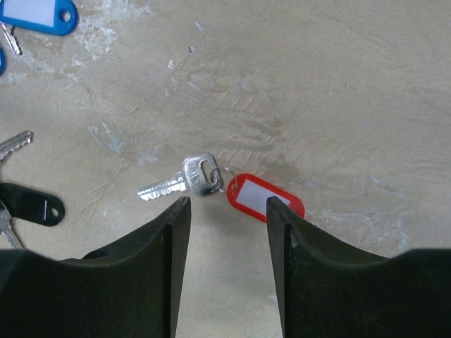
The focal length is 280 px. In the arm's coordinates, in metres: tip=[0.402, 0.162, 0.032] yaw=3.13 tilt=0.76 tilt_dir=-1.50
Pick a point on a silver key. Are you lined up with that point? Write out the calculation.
Silver key: at (193, 177)
Going straight down, the gripper lands at: (229, 196)
Gap right in the image ≈ -0.022 m
Gap up in the image ≈ 0.011 m
Image right, in the arm's axes = (cos(yaw), sin(yaw)) = (cos(3.13), sin(3.13)) = (-1.000, 0.012)
Image up, in the arm's axes = (-sin(yaw), cos(yaw)) = (-0.012, -1.000)
Move = gap right · image right + gap up · image up = -0.022 · (-1.000, 0.012) + 0.011 · (-0.012, -1.000) = (0.022, -0.011) m
Goal = tip + move = (0.402, 0.162) + (0.022, -0.011) = (0.424, 0.151) m
Distance to move = √(0.022² + (-0.011)²) = 0.025 m
Lined up (within 0.02 m)? 0.025 ≥ 0.02, so no
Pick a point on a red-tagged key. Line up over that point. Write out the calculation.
Red-tagged key: at (248, 191)
Going straight down, the gripper lands at: (229, 196)
Gap right in the image ≈ 0.011 m
Gap up in the image ≈ 0.003 m
Image right, in the arm's axes = (cos(yaw), sin(yaw)) = (cos(3.13), sin(3.13)) = (-1.000, 0.012)
Image up, in the arm's axes = (-sin(yaw), cos(yaw)) = (-0.012, -1.000)
Move = gap right · image right + gap up · image up = 0.011 · (-1.000, 0.012) + 0.003 · (-0.012, -1.000) = (-0.011, -0.003) m
Goal = tip + move = (0.402, 0.162) + (-0.011, -0.003) = (0.391, 0.159) m
Distance to move = √((-0.011)² + (-0.003)²) = 0.011 m
Lined up already (within 0.02 m)? 0.011 < 0.02, so yes
